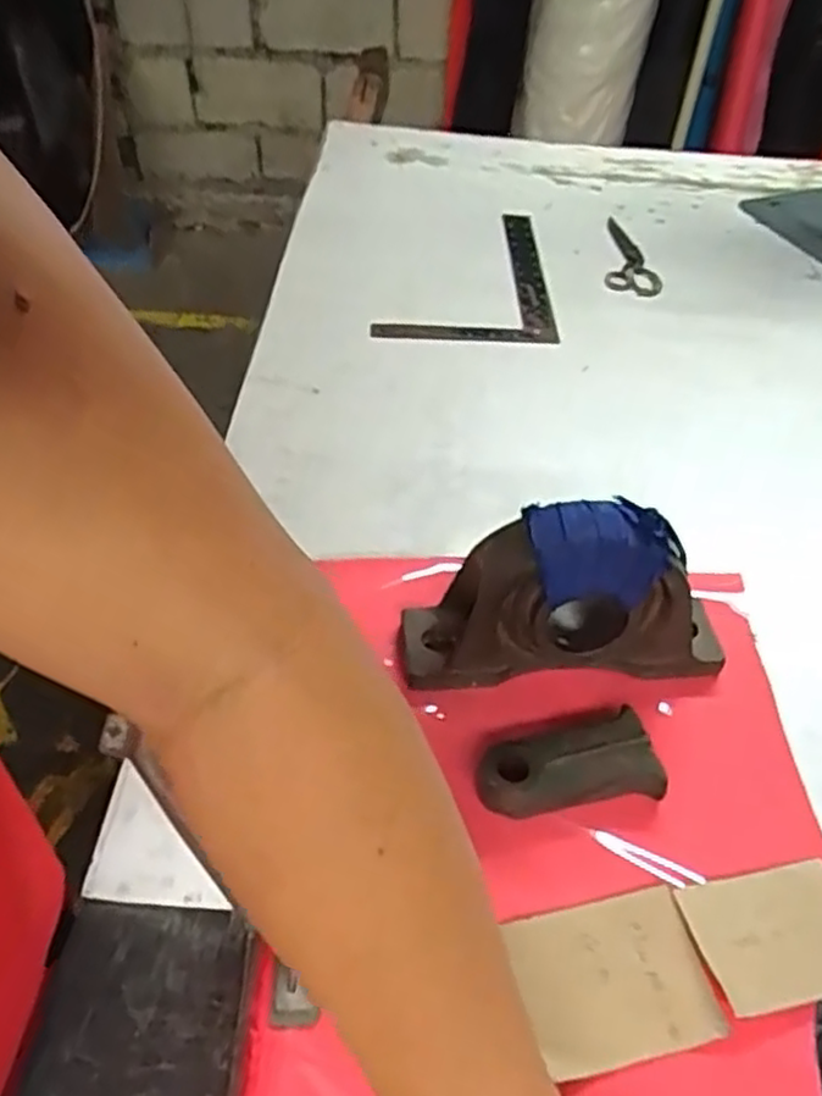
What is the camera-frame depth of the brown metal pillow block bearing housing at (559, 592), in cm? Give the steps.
Opposite edges: (397, 651), (716, 635)
True span across the line of sight ≈ 20.7 cm
Span in the image = sqrt((716 - 397)^2 + (651 - 635)^2) = 319 px
Focal length ≈ 830 px
Depth = focal length * true span / span in the image = 830 * 20.7 / 319 = 53.9 cm
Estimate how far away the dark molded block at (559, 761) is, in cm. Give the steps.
Opposite edges: (474, 782), (658, 756)
True span across the line of sight ≈ 11.3 cm
Span in the image = sqrt((658 - 474)^2 + (782 - 756)^2) = 186 px
Depth = focal length * true span / span in the image = 830 * 11.3 / 186 = 50.4 cm
